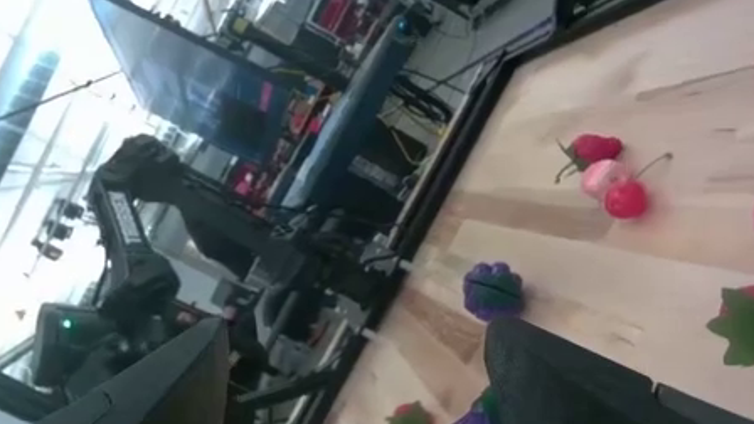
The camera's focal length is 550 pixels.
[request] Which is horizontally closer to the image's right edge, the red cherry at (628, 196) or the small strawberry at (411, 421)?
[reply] the red cherry
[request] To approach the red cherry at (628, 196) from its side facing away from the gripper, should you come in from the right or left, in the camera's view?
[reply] right
